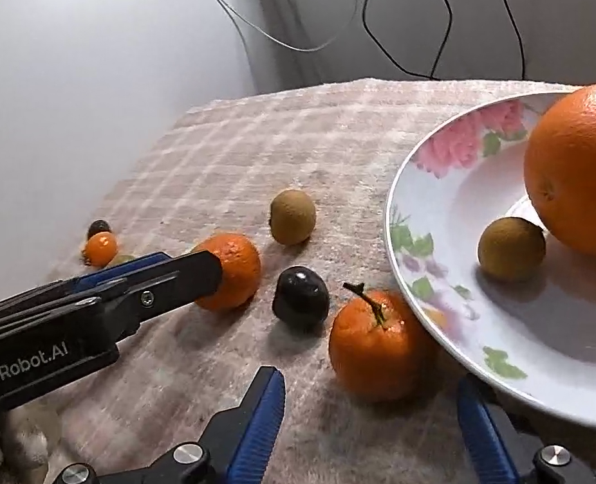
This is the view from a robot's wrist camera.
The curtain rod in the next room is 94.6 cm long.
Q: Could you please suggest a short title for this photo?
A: Robot grippers among scattered fruit
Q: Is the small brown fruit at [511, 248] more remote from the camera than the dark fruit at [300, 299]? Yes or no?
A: no
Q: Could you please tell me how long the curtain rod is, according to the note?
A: 94.6 cm
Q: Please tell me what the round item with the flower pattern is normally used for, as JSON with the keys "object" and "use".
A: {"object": "plate", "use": "serving or holding food"}
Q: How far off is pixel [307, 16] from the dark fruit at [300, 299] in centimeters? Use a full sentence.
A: Measured in 3D, the distance from the dark fruit at [300, 299] to pixel [307, 16] is 58.0 cm.
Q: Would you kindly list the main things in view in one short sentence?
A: There are orange, brown and dark fruits, a floral plate, a checked cloth, black and blue gripper parts, and some cables by the wall.
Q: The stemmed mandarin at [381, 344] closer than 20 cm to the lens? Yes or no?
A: yes
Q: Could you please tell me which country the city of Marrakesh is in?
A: Marrakesh is in Morocco.
